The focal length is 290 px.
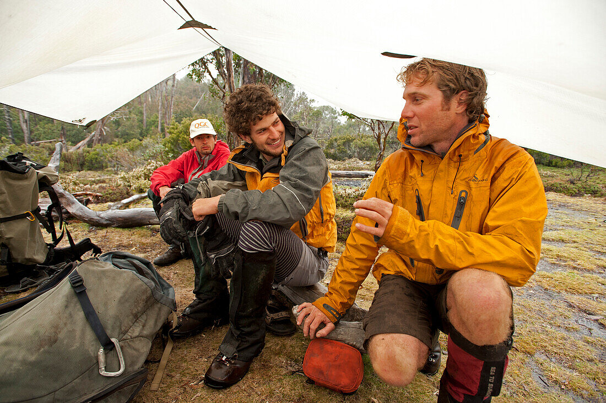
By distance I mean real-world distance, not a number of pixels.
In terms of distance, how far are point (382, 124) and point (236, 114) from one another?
8275 mm

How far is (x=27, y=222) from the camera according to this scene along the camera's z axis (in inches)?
108

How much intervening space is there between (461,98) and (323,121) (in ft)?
121

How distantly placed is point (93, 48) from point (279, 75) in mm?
1658

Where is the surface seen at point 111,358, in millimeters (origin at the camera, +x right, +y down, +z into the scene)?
(-924, 759, 1395)

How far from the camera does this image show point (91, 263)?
5.20 feet

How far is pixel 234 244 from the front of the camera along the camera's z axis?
2.08m

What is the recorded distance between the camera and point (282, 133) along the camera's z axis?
6.61 ft

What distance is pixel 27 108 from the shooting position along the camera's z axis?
2.95 m

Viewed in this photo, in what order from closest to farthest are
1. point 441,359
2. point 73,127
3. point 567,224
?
1. point 441,359
2. point 567,224
3. point 73,127

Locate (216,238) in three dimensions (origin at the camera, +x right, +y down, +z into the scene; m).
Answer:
(-0.64, 0.27, 2.12)

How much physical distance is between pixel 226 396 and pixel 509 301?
147 cm

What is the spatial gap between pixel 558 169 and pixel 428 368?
1712 cm

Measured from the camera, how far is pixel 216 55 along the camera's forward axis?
7.84m

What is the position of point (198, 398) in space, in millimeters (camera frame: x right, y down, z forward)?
(-569, 1070, 1565)

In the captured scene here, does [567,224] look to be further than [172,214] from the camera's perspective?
Yes

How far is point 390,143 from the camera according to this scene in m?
21.0

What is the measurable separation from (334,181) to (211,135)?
7.31 m

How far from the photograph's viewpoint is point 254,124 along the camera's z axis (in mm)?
1954

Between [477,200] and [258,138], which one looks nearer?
[477,200]

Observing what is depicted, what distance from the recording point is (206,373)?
1652 millimetres

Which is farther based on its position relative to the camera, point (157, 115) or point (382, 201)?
point (157, 115)

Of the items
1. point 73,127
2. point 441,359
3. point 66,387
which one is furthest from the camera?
point 73,127
